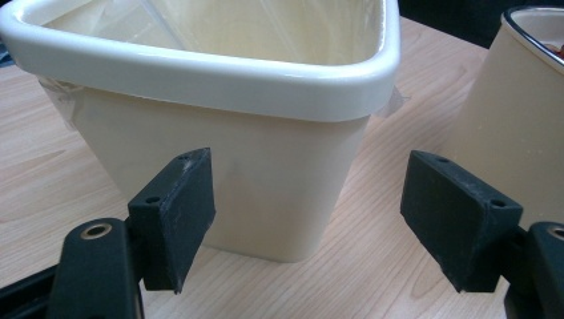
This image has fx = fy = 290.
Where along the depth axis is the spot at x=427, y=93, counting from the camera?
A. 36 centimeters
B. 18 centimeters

A

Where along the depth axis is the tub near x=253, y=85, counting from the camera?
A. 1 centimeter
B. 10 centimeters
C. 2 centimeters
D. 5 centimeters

B

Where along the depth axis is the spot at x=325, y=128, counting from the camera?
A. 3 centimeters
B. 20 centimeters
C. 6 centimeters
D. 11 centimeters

D

